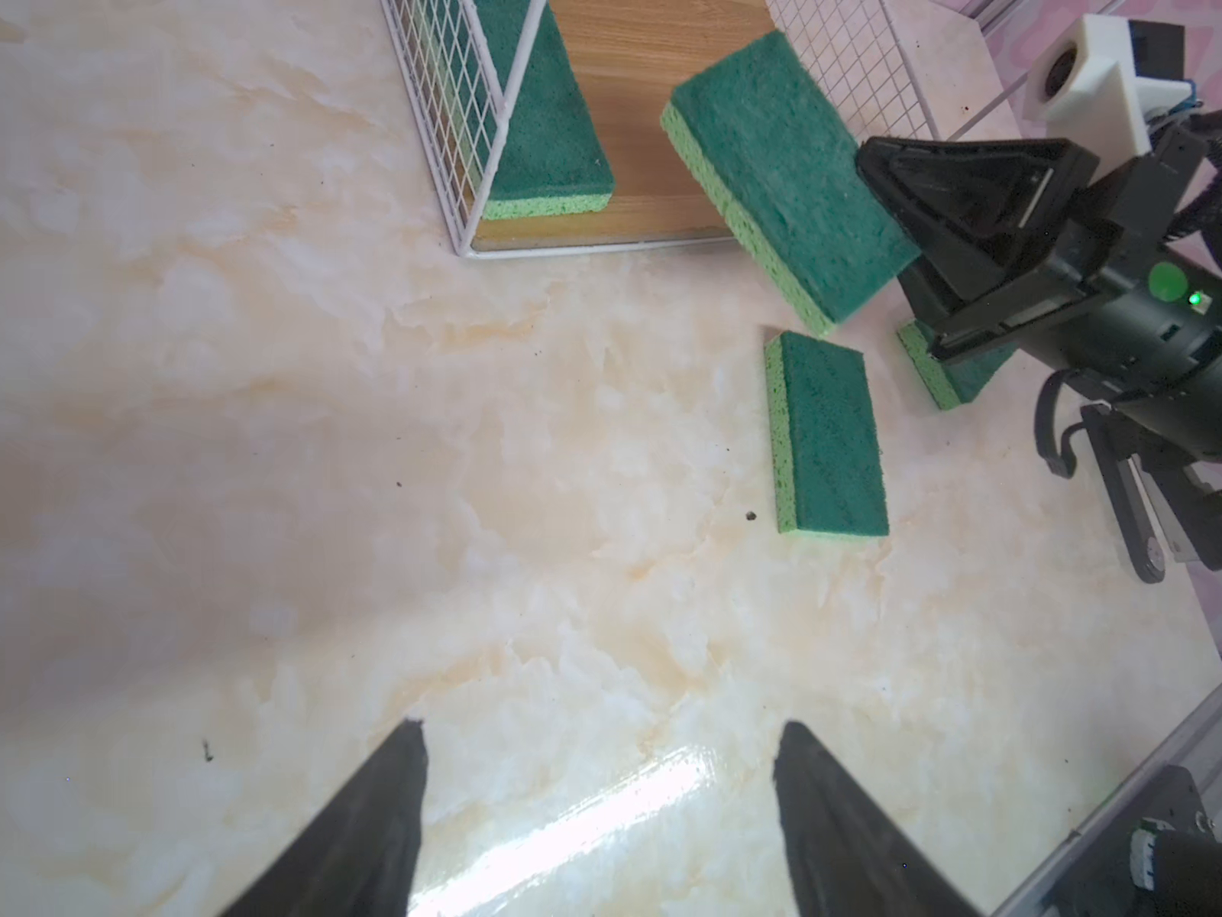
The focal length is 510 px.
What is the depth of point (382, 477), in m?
0.218
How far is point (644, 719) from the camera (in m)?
0.242
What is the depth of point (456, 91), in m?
0.245
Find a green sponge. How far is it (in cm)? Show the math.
Location: (761, 138)
Edges: (711, 66), (870, 298)
Apparent span = sqrt((870 - 711)**2 + (298 - 66)**2) = 281 px
Physical span ~ 11.9 cm
Distance = focal length * physical span / apparent span = 510 * 11.9 / 281 = 21.6 cm
